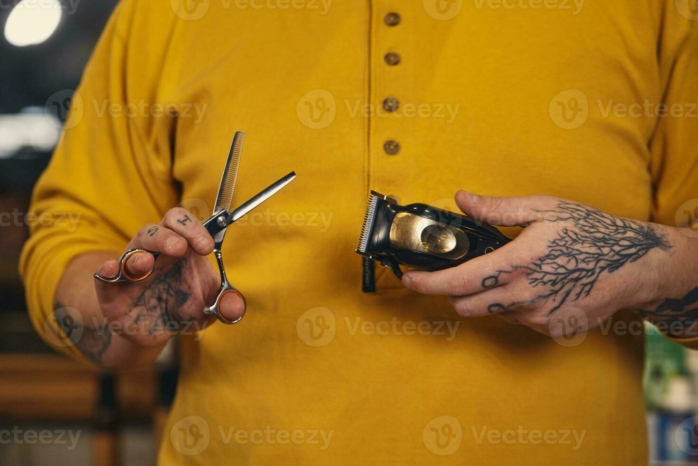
**Question:** What would you say the width of the thinning scissors at (214, 225) is? Tell me briefly.
**Answer:** Probably around 66 mm.

**Question:** Determine whether the hair clipper at (421, 235) is narrower than 30 mm. Yes or no?
**Answer:** no

